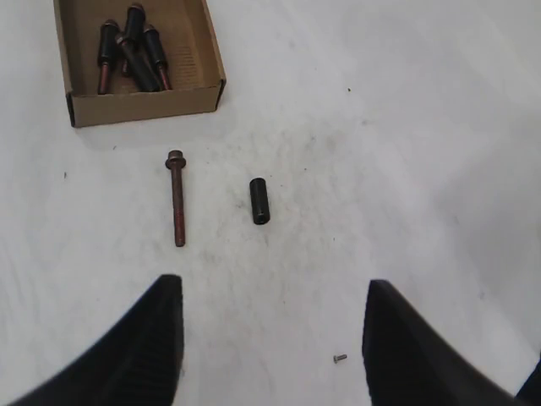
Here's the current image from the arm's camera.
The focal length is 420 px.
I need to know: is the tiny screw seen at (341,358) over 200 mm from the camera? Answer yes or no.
yes
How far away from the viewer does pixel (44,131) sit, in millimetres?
Approximately 342 mm.
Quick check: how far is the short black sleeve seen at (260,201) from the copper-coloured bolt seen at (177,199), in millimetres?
They're about 67 mm apart.
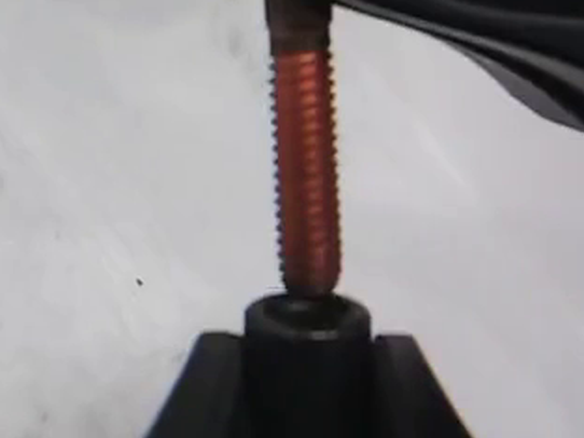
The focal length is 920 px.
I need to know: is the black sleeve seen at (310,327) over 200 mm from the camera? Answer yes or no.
no
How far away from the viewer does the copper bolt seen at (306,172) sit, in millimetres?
Approximately 110 mm.
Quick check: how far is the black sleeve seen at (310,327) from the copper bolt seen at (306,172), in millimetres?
They're about 19 mm apart.
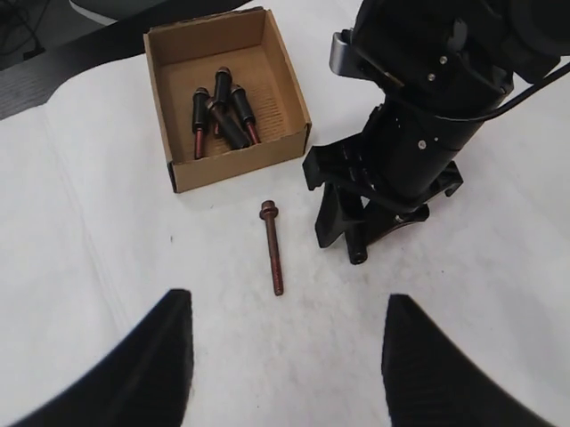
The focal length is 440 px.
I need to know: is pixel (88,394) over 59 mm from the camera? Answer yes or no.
yes
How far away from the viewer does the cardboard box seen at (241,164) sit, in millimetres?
Approximately 395 mm.
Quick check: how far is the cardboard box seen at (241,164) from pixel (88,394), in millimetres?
They're about 326 mm apart.
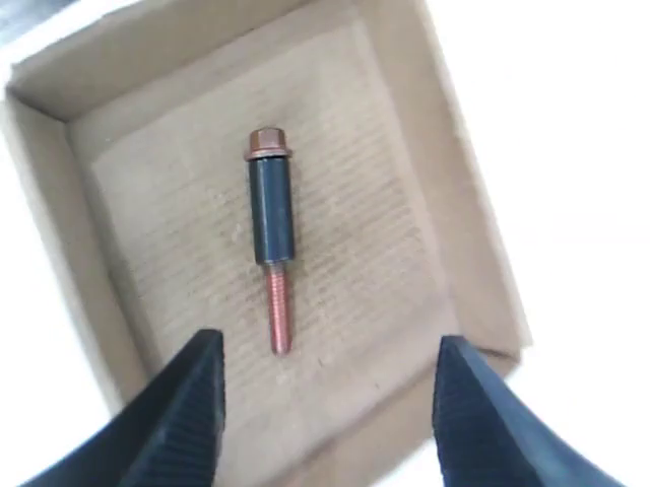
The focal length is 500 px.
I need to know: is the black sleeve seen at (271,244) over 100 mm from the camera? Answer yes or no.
yes
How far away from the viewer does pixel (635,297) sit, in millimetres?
Approximately 229 mm.
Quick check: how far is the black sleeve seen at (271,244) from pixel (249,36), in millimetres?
They're about 89 mm apart.
